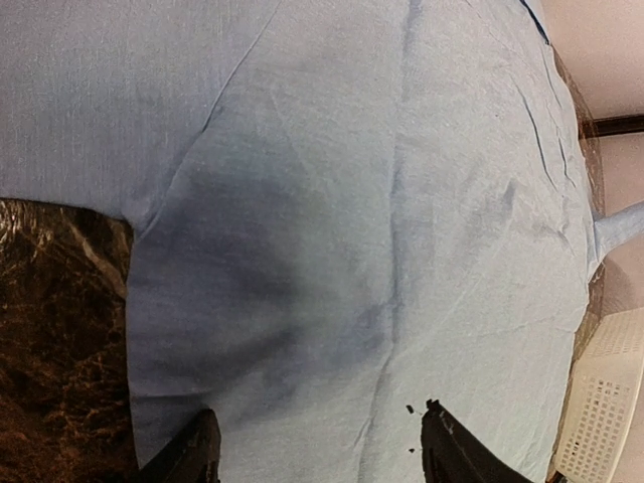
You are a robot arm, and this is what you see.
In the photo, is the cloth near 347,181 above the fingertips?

yes

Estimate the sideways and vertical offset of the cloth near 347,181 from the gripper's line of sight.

right 0.9 cm and up 5.8 cm

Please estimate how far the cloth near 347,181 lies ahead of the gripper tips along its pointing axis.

5.6 cm

